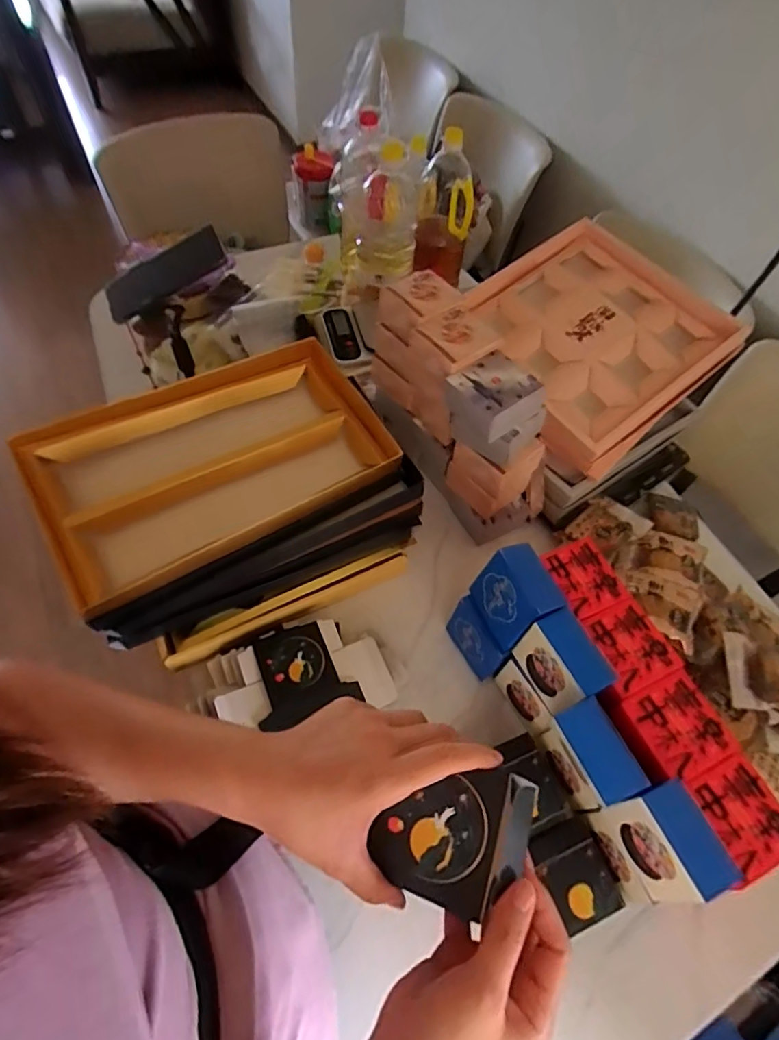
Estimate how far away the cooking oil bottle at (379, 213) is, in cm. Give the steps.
Endpoints: (375, 143), (379, 288)
Actual size: about 26.4 cm
Apparent size = sqrt((379 - 375)^2 + (288 - 143)^2) = 145 px
Focal length: about 530 px
Depth = focal length * actual size / apparent size = 530 * 26.4 / 145 = 96.5 cm
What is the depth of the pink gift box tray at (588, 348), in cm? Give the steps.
Endpoints: (561, 465), (730, 314)
Actual size: about 35.5 cm
Apparent size = sqrt((730 - 561)^2 + (465 - 314)^2) = 227 px
Depth = focal length * actual size / apparent size = 530 * 35.5 / 227 = 82.9 cm
